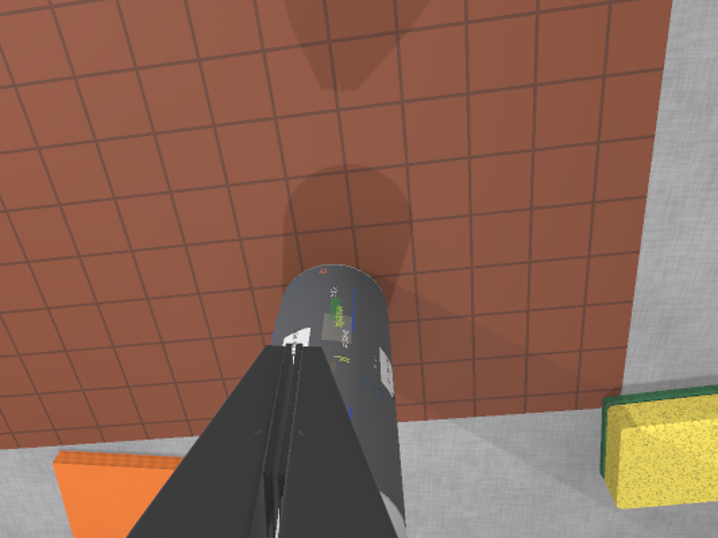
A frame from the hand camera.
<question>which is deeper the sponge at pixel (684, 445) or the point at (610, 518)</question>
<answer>The point at (610, 518).</answer>
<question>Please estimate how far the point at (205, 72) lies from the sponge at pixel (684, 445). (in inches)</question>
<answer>Roughly 11.3 inches.</answer>
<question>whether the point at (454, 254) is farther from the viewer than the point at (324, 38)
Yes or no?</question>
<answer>Yes.</answer>
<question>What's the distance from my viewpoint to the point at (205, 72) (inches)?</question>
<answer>Roughly 8.8 inches.</answer>
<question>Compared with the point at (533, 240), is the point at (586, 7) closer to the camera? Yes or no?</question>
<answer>Yes.</answer>
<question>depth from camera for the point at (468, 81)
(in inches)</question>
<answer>Roughly 8.9 inches.</answer>
